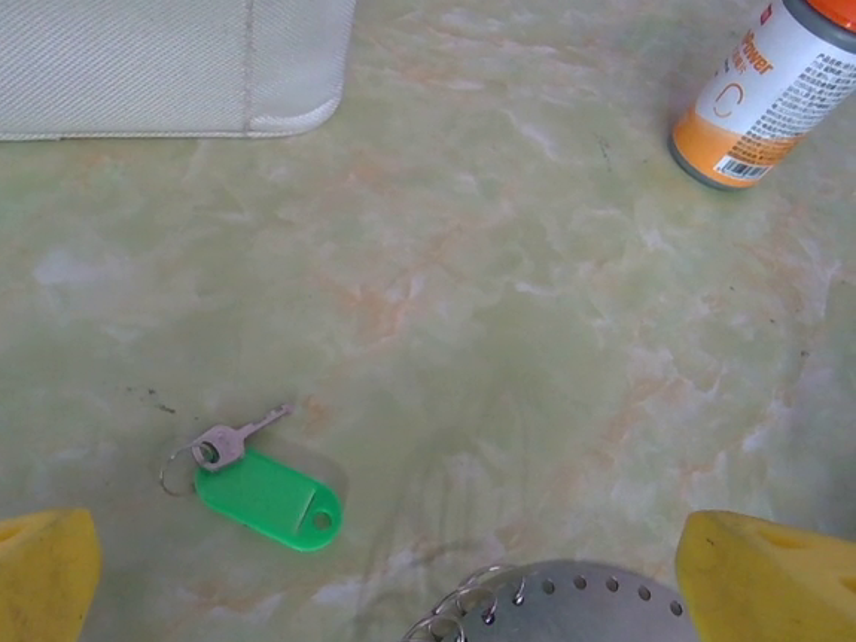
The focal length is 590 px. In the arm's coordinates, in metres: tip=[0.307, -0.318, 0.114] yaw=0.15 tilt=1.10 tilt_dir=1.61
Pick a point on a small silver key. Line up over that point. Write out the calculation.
Small silver key: at (219, 447)
Where the gripper would land: (316, 592)
Gap right in the picture ≈ -0.034 m
Gap up in the picture ≈ 0.041 m
Picture right, in the arm's axes = (cos(yaw), sin(yaw)) = (cos(0.15), sin(0.15)) = (0.989, 0.149)
Picture up, in the arm's axes = (-sin(yaw), cos(yaw)) = (-0.149, 0.989)
Move = gap right × picture right + gap up × picture up = -0.034 × (0.989, 0.149) + 0.041 × (-0.149, 0.989) = (-0.040, 0.035) m
New position = tip + move = (0.307, -0.318) + (-0.040, 0.035) = (0.267, -0.283) m
Distance to move = √((-0.040)² + 0.035²) = 0.053 m
Lined up before the move (within 0.02 m)? 0.053 ≥ 0.02, so no
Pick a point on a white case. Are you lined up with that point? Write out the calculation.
White case: at (24, 52)
Where the gripper would land: (316, 592)
Gap right in the picture ≈ -0.121 m
Gap up in the picture ≈ 0.162 m
Picture right, in the arm's axes = (cos(yaw), sin(yaw)) = (cos(0.15), sin(0.15)) = (0.989, 0.149)
Picture up, in the arm's axes = (-sin(yaw), cos(yaw)) = (-0.149, 0.989)
Move = gap right × picture right + gap up × picture up = -0.121 × (0.989, 0.149) + 0.162 × (-0.149, 0.989) = (-0.144, 0.142) m
New position = tip + move = (0.307, -0.318) + (-0.144, 0.142) = (0.163, -0.176) m
Distance to move = √((-0.144)² + 0.142²) = 0.202 m
Lined up (within 0.02 m)? 0.202 ≥ 0.02, so no
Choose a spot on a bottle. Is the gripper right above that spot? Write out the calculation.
Bottle: at (788, 72)
Where the gripper would land: (316, 592)
Gap right in the picture ≈ 0.184 m
Gap up in the picture ≈ 0.208 m
Picture right, in the arm's axes = (cos(yaw), sin(yaw)) = (cos(0.15), sin(0.15)) = (0.989, 0.149)
Picture up, in the arm's axes = (-sin(yaw), cos(yaw)) = (-0.149, 0.989)
Move = gap right × picture right + gap up × picture up = 0.184 × (0.989, 0.149) + 0.208 × (-0.149, 0.989) = (0.151, 0.233) m
New position = tip + move = (0.307, -0.318) + (0.151, 0.233) = (0.458, -0.085) m
Distance to move = √(0.151² + 0.233²) = 0.278 m
Lined up (within 0.02 m)? 0.278 ≥ 0.02, so no
